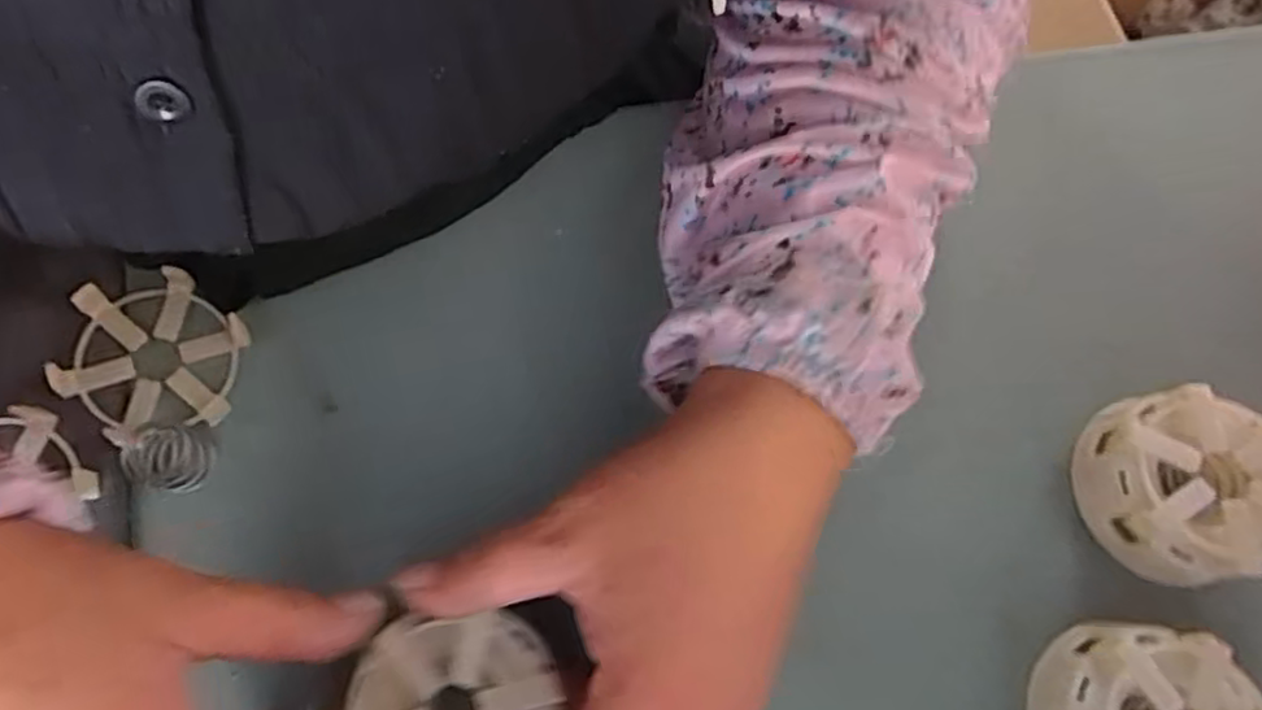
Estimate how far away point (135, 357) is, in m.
0.284
